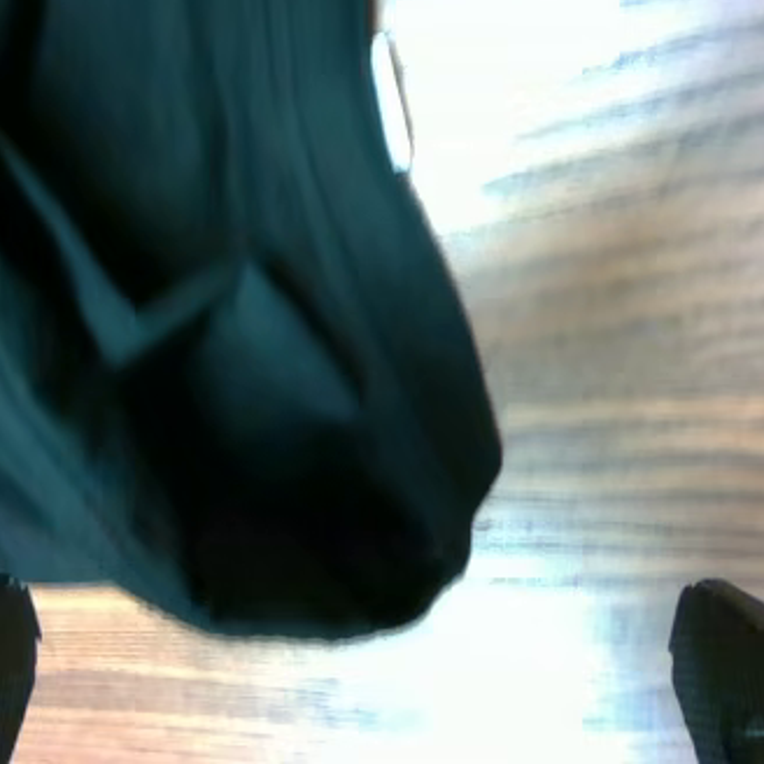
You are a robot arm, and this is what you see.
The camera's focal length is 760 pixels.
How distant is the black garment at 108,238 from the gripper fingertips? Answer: 0.124 m.
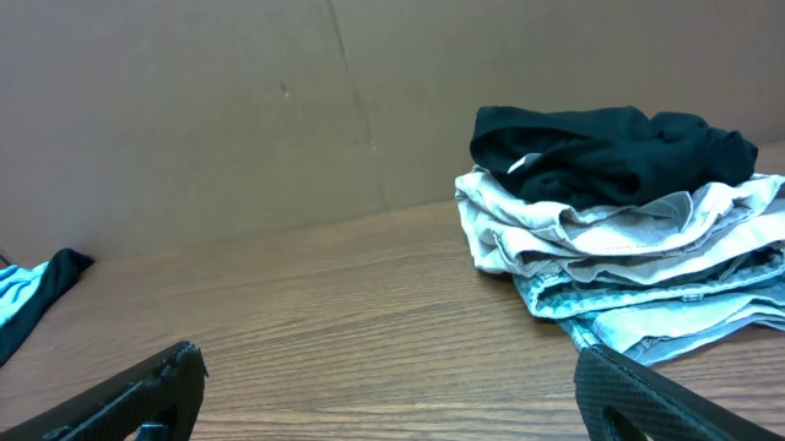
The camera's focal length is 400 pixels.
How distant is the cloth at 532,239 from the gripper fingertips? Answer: 0.255 m.
